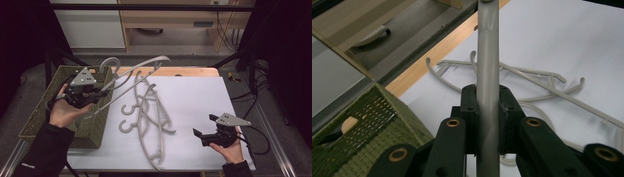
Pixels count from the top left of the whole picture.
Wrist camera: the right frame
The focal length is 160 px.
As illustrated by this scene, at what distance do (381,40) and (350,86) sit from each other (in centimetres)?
63.4

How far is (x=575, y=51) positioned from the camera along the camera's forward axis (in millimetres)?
409

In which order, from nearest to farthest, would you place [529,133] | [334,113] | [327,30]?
[529,133]
[327,30]
[334,113]

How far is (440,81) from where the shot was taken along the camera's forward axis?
1.491 feet

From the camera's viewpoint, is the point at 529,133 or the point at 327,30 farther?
the point at 327,30

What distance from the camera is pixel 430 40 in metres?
1.532

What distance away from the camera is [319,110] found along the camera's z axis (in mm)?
1240

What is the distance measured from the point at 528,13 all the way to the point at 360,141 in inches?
24.18

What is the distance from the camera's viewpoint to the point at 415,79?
1.643 feet

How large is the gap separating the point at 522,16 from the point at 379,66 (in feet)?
4.586

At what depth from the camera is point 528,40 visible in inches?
18.31

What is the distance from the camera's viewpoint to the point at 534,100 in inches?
14.11

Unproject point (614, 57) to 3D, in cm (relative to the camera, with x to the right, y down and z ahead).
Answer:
(34.7, -7.4, 37.7)

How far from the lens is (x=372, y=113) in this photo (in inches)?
14.69

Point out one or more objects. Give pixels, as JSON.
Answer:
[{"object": "hanger bar", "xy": [488, 91]}]

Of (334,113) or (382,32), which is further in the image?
(382,32)

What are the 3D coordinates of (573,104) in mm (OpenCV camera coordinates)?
(227, 34, 342)

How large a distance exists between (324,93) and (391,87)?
1.103 m
